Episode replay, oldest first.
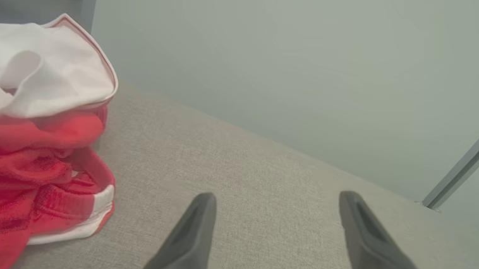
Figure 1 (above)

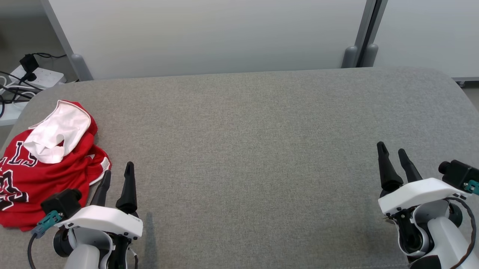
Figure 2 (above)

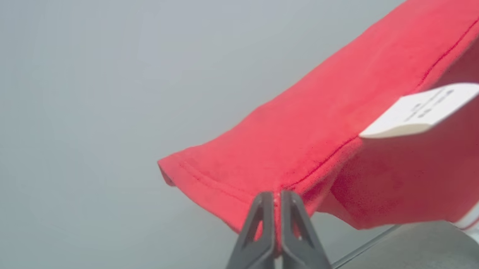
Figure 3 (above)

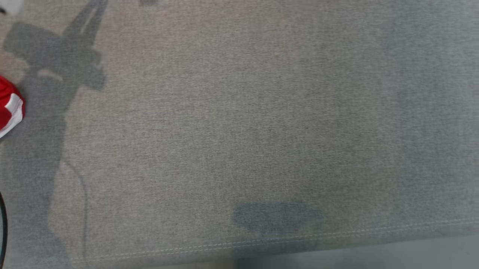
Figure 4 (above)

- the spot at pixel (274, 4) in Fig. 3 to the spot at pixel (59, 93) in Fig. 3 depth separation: 6.6 cm
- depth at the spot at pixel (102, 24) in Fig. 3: 38.5 cm
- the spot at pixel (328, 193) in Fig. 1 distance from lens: 37.7 cm
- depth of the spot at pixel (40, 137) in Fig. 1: 18.9 cm
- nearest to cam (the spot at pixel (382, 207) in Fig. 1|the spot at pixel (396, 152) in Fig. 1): the spot at pixel (382, 207) in Fig. 1
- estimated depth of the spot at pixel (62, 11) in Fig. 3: 36.8 cm
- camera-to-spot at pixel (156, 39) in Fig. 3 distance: 41.2 cm
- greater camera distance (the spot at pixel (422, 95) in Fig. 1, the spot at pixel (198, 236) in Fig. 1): the spot at pixel (422, 95) in Fig. 1
